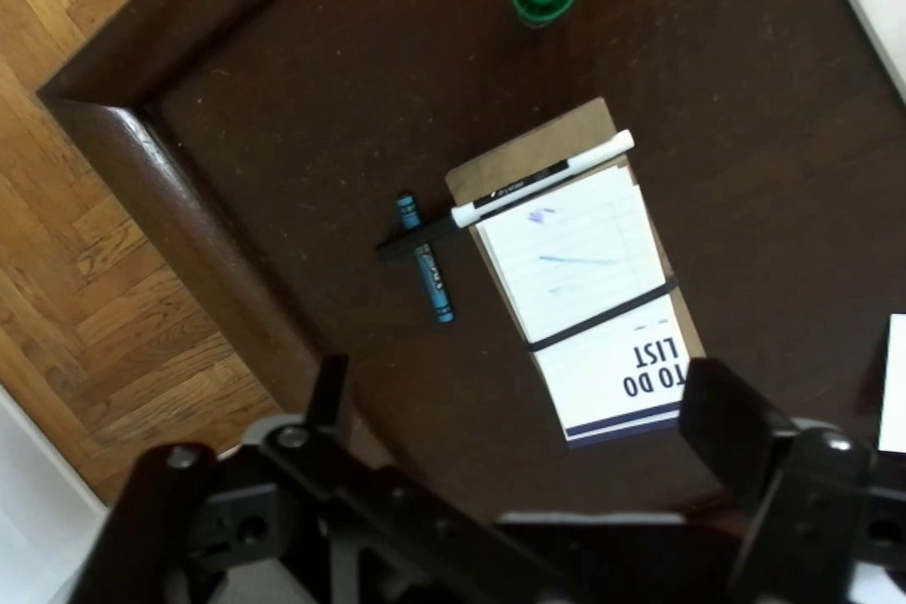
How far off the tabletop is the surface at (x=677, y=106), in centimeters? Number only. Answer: 0.0
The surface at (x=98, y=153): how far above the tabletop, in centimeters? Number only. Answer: 2.9
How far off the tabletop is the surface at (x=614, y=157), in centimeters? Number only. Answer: 1.7
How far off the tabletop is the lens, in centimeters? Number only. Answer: 31.7
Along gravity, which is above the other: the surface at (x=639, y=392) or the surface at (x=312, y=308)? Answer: surface at (x=639, y=392)
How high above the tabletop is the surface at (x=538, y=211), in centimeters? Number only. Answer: 2.2
